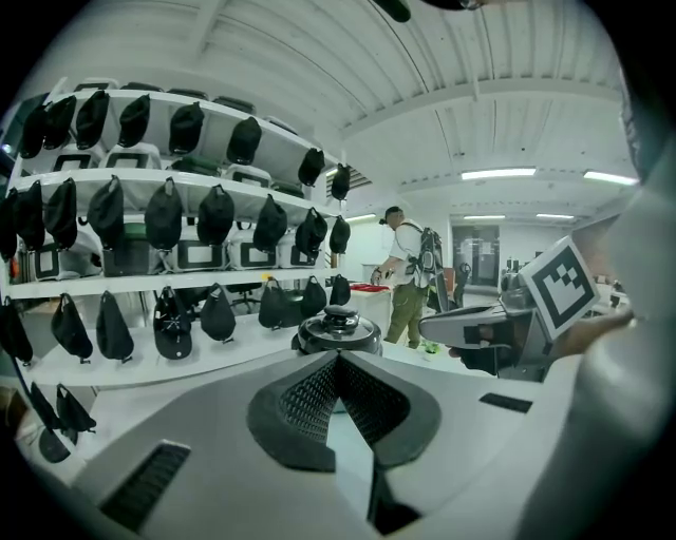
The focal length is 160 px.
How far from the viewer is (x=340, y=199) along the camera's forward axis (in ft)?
3.710

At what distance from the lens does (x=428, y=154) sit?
2.079 meters

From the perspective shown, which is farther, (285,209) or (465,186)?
(465,186)

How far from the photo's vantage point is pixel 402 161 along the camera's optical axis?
2.409 metres

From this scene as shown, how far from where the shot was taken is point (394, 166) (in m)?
2.575

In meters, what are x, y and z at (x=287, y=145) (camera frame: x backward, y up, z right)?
(-0.860, 0.819, -0.312)

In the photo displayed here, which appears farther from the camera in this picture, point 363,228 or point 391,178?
point 363,228

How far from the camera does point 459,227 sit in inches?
172.52

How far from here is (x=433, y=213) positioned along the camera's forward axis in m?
4.010

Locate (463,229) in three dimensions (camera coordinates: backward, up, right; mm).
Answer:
(-4321, 1343, 4138)

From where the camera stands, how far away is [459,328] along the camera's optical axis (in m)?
0.130

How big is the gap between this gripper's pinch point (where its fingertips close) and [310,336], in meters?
0.315

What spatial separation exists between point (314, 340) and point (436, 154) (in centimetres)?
316.1

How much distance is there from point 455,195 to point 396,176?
1.730 metres

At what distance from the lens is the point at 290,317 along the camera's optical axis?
1.064 meters

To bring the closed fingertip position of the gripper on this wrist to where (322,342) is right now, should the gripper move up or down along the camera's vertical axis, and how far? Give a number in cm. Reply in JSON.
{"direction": "down", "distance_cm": 12.3}

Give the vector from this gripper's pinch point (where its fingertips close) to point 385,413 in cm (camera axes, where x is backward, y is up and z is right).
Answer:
(5.3, -1.2, 1.4)

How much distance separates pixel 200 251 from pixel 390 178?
3.604 metres

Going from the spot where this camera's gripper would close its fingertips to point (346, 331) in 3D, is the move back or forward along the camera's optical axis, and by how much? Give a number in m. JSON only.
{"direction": "forward", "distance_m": 0.314}

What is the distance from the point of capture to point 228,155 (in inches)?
22.88

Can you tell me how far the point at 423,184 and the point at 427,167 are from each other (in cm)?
59.0

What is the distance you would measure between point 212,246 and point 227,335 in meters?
0.473

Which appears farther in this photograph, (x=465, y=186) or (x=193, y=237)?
(x=465, y=186)

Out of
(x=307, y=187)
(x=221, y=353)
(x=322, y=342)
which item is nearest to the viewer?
(x=322, y=342)

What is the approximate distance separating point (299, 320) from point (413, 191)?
3.666 meters

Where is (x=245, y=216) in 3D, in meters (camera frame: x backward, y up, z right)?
(-1.167, 0.439, -0.734)

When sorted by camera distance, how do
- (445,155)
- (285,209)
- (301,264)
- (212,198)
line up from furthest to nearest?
(445,155) → (301,264) → (285,209) → (212,198)
